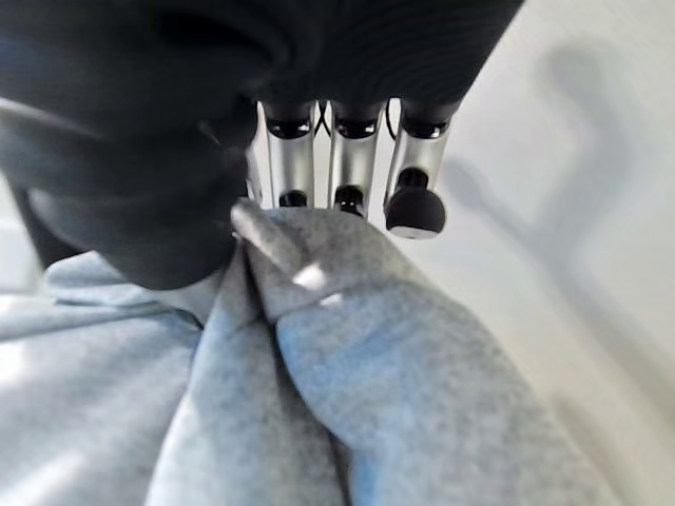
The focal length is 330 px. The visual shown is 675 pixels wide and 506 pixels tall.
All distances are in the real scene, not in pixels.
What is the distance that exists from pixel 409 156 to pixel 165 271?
0.096 metres

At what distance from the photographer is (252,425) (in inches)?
2.78

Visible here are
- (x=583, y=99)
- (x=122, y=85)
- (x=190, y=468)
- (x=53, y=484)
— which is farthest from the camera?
(x=583, y=99)

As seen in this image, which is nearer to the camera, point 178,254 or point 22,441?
point 178,254

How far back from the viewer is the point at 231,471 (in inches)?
2.61

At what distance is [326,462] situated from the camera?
7.5 centimetres

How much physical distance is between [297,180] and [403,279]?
0.077 m

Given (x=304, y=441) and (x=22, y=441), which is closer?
(x=304, y=441)

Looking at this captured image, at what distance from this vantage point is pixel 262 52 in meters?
0.053

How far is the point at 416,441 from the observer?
6.5cm

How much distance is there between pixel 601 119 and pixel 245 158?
308 mm

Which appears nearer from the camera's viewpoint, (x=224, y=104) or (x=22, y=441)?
(x=224, y=104)

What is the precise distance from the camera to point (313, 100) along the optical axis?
0.085m

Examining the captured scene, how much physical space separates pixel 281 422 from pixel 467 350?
0.142 ft

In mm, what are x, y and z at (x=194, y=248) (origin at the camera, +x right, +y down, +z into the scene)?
(-32, -5, 83)

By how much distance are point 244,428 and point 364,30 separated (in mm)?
82

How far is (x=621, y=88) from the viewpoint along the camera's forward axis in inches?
9.57

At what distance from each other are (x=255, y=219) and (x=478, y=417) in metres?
0.066

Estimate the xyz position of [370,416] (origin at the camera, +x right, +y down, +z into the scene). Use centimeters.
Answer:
(1.0, 3.1, 7.1)

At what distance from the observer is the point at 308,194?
14.6cm

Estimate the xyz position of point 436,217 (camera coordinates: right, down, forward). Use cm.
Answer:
(4.1, -1.8, 11.8)

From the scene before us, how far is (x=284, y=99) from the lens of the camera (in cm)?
8.3

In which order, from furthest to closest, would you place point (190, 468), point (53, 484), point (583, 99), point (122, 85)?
point (583, 99), point (53, 484), point (190, 468), point (122, 85)
